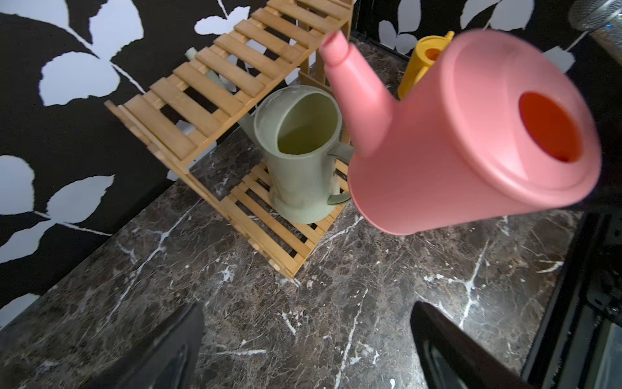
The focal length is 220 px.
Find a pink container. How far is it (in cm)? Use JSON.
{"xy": [487, 146], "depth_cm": 8.9}
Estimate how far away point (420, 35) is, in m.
0.64
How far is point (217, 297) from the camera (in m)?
0.41
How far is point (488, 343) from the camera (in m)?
0.36
